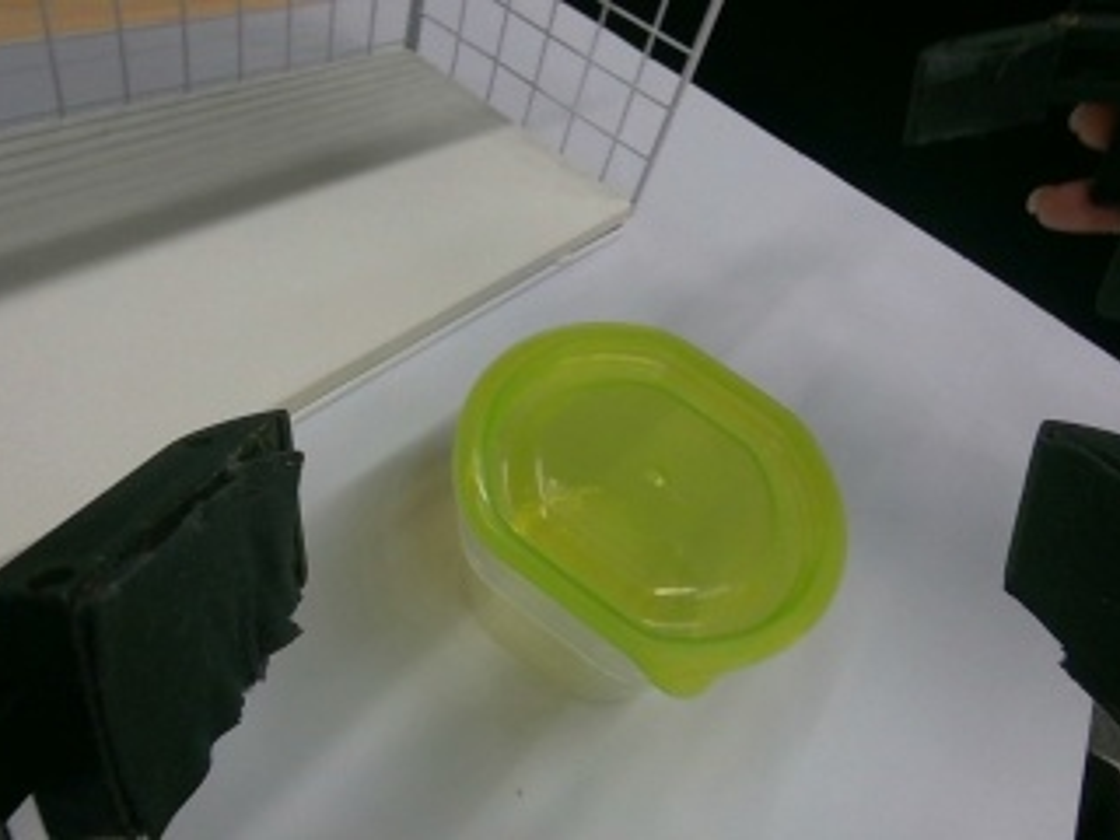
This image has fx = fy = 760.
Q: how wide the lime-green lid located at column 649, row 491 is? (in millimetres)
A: 102 millimetres
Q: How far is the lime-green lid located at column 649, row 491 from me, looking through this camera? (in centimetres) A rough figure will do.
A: 20 centimetres
